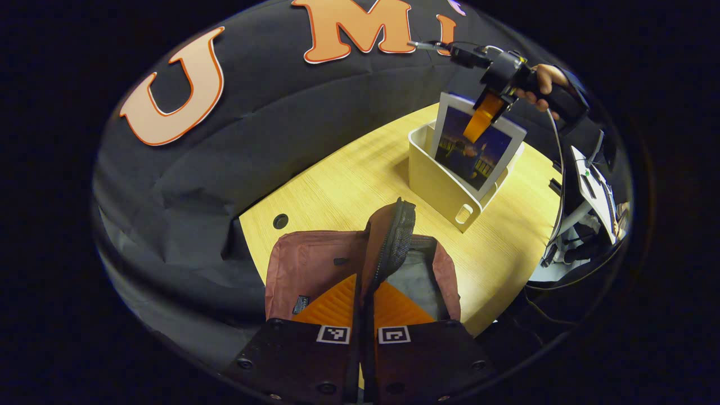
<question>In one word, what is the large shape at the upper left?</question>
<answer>Letter</answer>
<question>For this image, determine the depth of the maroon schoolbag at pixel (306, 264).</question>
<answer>34.7 cm.</answer>
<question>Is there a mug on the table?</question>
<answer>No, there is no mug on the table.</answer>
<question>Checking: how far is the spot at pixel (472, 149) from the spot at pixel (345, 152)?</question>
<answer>They're about 47.2 cm apart.</answer>
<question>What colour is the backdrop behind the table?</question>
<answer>Black</answer>
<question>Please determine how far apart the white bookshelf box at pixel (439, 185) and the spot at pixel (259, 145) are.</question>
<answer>approx 48.2 cm</answer>
